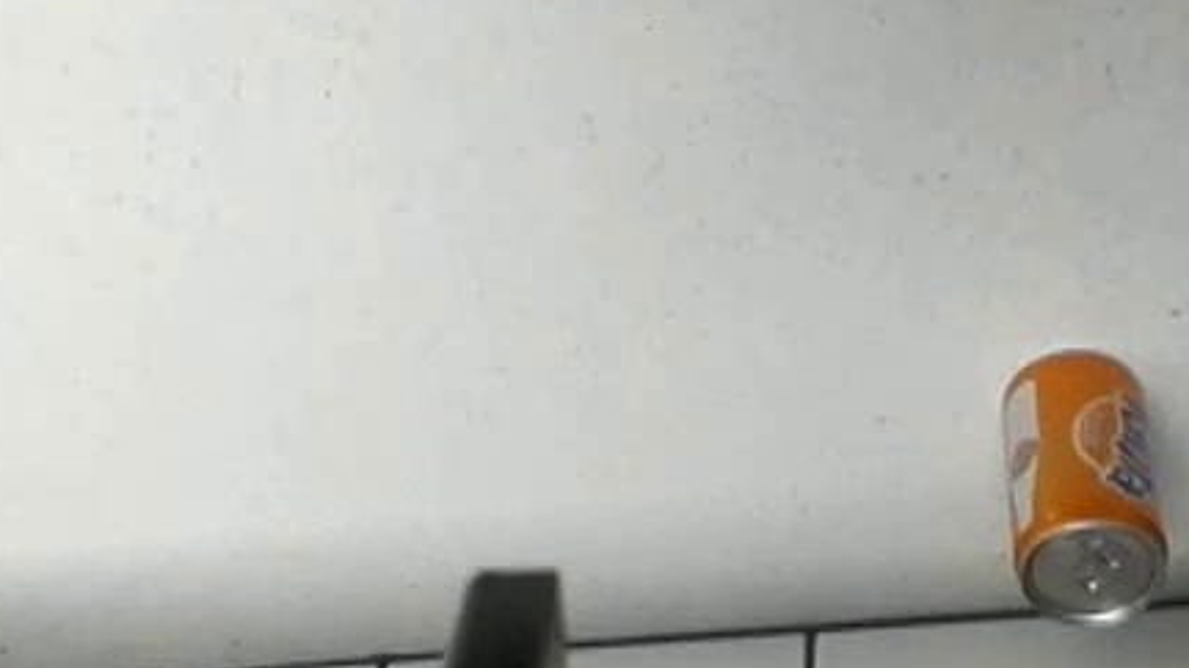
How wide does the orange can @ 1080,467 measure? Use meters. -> 0.05 m
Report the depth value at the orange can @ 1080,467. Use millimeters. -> 750 mm
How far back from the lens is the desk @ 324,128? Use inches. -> 30 in
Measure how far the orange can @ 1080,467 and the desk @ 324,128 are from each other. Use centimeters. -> 31 cm
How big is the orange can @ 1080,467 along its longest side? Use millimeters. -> 106 mm
